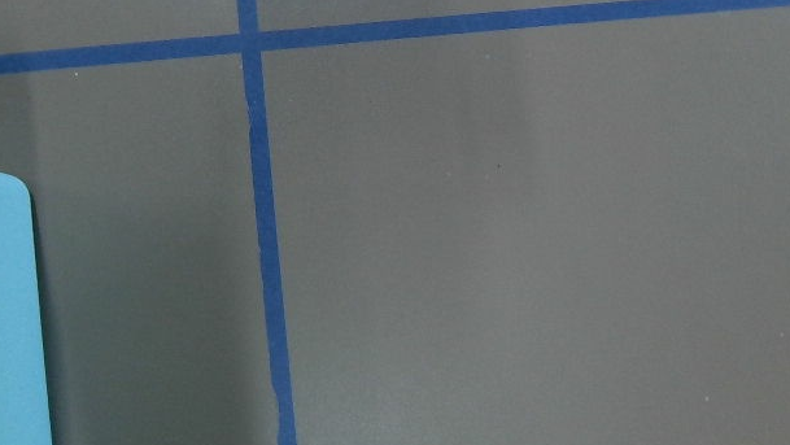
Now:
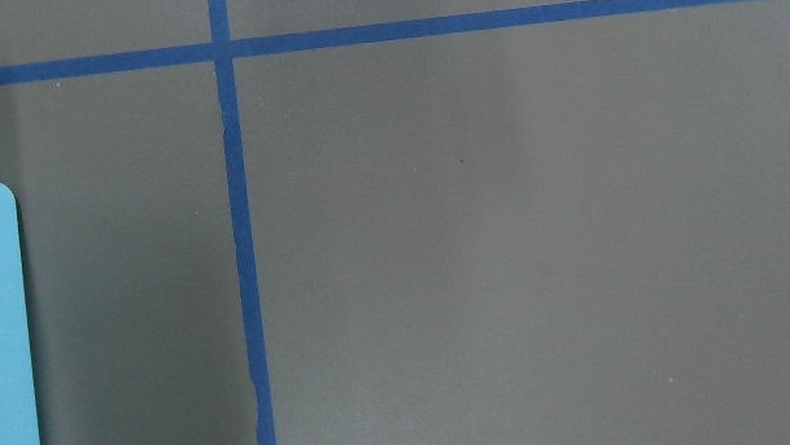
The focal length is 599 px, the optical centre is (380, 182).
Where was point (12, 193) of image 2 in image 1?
[26, 188]
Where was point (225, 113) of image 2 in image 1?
[251, 109]
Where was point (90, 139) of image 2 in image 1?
[109, 132]
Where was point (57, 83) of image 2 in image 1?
[75, 72]
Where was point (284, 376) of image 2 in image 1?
[307, 386]
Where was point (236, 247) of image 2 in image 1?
[260, 250]
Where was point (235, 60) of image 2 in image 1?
[263, 52]
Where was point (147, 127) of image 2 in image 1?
[169, 122]
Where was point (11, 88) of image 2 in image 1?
[26, 77]
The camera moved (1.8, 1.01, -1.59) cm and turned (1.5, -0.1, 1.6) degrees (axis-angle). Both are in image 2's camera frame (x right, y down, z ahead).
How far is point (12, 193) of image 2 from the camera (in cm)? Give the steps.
Match in image 1: (26, 188)
Lens distortion: small
Without the rotation = (26, 188) rotated by (-1.5, 0.1, -1.6) degrees = (28, 214)
Disparity in y = 214 − 193 = 21 px
Pixels from centre = 214 − 182 = 32 px
Depth = (focal length × move down − pixels from centre × move ahead) / disparity = (599 × 1.01 − 32 × (-1.59)) / 21 = (604.99 − (-50.88)) / 21 = 655.87 / 21 = 31.2 cm
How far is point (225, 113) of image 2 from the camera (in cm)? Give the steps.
Match in image 1: (251, 109)
Lens distortion: small
Without the rotation = (251, 109) rotated by (-1.5, 0.1, -1.6) degrees = (251, 128)
Disparity in x = 251 − 225 = 26 px
Pixels from centre = 251 − 380 = -129 px
Depth = (focal length × move right − pixels from centre × move ahead) / disparity = (599 × 1.8 − (-129) × (-1.59)) / 26 = (1078.2 − 205.11) / 26 = 873.09 / 26 = 33.6 cm
